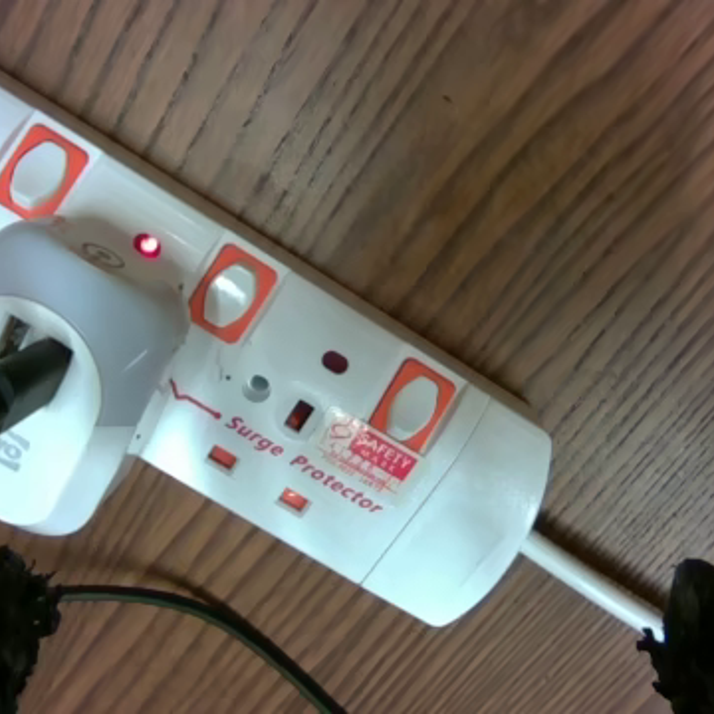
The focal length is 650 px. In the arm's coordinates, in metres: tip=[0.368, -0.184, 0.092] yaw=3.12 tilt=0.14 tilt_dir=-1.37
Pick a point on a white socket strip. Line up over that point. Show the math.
White socket strip: at (320, 423)
Spot straight below the gripper: (368, 408)
Error right in the picture ≈ -0.012 m
Error up in the picture ≈ -0.004 m
Picture right, in the arm's axes = (cos(yaw), sin(yaw)) = (cos(3.12), sin(3.12)) = (-1.000, 0.022)
Picture up, in the arm's axes = (-sin(yaw), cos(yaw)) = (-0.022, -1.000)
Move = error right · picture right + error up · picture up = -0.012 · (-1.000, 0.022) + (-0.004) · (-0.022, -1.000) = (0.012, 0.004) m
New position = tip + move = (0.368, -0.184) + (0.012, 0.004) = (0.380, -0.180) m
Length of the move = √(0.012² + 0.004²) = 0.013 m
Already lined up (within 0.02 m)? 0.013 < 0.02, so yes
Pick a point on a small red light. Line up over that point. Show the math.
Small red light: at (145, 240)
Spot straight below the gripper: (368, 408)
Error right in the picture ≈ -0.055 m
Error up in the picture ≈ 0.042 m
Picture right, in the arm's axes = (cos(yaw), sin(yaw)) = (cos(3.12), sin(3.12)) = (-1.000, 0.022)
Picture up, in the arm's axes = (-sin(yaw), cos(yaw)) = (-0.022, -1.000)
Move = error right · picture right + error up · picture up = -0.055 · (-1.000, 0.022) + 0.042 · (-0.022, -1.000) = (0.054, -0.043) m
New position = tip + move = (0.368, -0.184) + (0.054, -0.043) = (0.422, -0.227) m
Length of the move = √(0.054² + (-0.043)²) = 0.069 m
Already lined up (within 0.02 m)? 0.069 ≥ 0.02, so no
